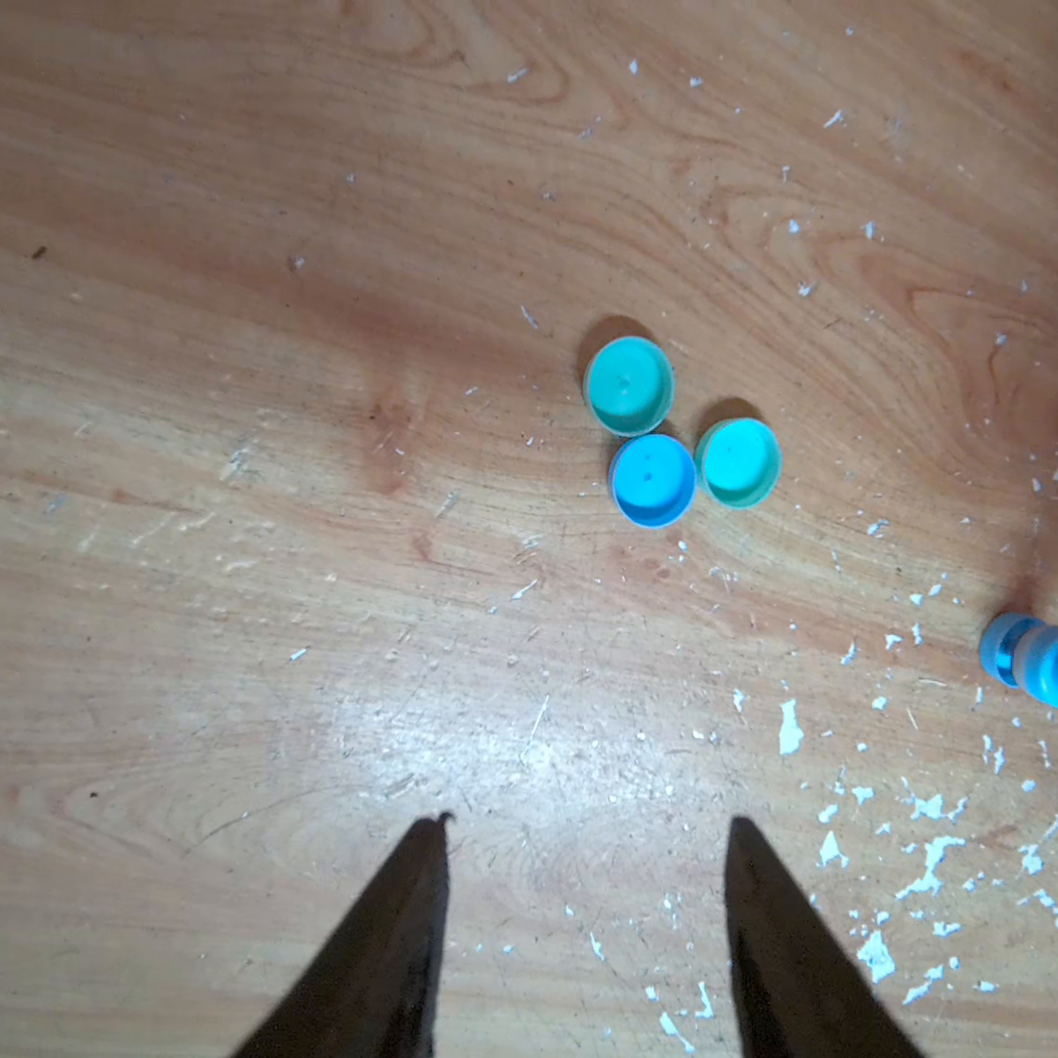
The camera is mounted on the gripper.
Does the round blue plastic cap at pixel [654, 465] measure less than 1.3 cm from side to side?
no

The round blue plastic cap at pixel [654, 465] — depth in centimeters?
18.3 cm

